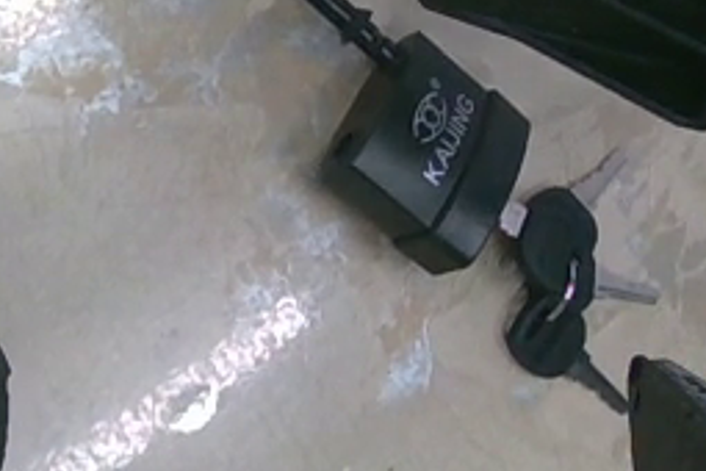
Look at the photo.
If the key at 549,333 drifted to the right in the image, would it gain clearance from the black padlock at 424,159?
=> yes
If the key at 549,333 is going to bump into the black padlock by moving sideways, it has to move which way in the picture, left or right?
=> left
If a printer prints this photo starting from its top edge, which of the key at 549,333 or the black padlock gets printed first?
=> the black padlock
